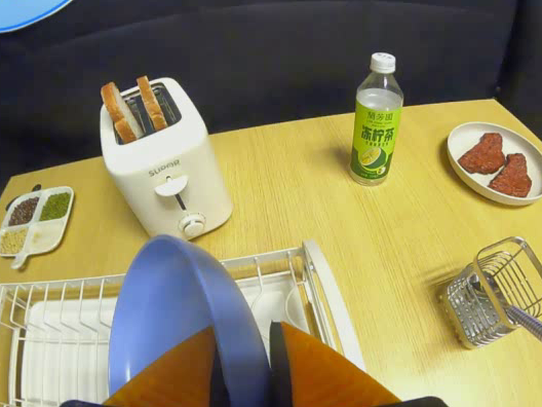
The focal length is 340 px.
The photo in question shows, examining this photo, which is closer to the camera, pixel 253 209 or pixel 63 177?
pixel 253 209

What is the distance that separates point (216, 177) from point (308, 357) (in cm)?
31.2

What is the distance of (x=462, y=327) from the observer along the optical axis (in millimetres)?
296

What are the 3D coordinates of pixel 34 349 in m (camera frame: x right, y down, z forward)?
(-0.295, 0.217, 0.307)

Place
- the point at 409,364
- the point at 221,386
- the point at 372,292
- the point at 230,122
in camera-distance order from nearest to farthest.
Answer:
the point at 221,386
the point at 409,364
the point at 372,292
the point at 230,122

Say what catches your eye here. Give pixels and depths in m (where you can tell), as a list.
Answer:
- wire basket [498, 293]
- wooden table [412, 262]: 0.388 m

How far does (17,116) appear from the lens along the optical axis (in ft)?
1.616

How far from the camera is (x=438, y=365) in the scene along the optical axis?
0.942 feet

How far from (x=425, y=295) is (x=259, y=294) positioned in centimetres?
19.6

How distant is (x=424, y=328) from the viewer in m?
0.323

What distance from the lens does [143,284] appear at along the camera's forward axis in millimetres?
230

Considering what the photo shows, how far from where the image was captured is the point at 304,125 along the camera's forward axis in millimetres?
615

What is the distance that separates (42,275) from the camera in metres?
0.401

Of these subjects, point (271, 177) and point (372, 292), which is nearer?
point (372, 292)

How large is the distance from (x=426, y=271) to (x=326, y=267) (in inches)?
7.20

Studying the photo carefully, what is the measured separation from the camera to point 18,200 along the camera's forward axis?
496 mm

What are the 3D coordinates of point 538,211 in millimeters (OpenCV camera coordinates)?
(427, 19, 409)

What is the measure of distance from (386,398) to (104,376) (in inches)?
13.40
